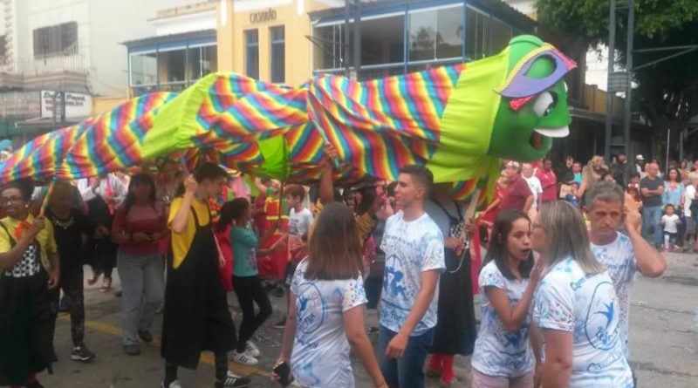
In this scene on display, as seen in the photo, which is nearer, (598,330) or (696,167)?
(598,330)

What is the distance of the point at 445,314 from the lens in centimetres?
482

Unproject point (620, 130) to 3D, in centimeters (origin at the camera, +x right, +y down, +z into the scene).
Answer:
(1351, -317, 3048)

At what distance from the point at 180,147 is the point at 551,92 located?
8.39 feet

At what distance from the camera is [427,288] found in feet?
11.2

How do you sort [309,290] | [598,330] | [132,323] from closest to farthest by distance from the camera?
[598,330] < [309,290] < [132,323]

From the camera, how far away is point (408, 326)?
3297 mm

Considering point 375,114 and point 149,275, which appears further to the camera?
point 149,275

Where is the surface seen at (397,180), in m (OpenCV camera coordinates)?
(0.31, -0.08, 3.88)

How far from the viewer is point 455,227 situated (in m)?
4.53

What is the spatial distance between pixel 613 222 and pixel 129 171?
5181 mm

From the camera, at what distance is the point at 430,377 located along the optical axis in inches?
203

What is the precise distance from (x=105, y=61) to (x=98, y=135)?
30.6 m

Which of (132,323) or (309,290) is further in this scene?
(132,323)

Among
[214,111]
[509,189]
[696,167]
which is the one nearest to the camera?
[214,111]

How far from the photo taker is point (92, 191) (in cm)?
892

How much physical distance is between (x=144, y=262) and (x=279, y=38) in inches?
860

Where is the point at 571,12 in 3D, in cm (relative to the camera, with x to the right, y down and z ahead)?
(818, -666, 2250)

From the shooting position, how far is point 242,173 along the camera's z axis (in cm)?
646

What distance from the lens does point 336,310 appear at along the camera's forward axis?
3076 millimetres

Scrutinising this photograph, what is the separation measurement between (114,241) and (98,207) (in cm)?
209

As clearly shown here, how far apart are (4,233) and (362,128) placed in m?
2.69

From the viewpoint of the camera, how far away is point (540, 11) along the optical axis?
78.1ft
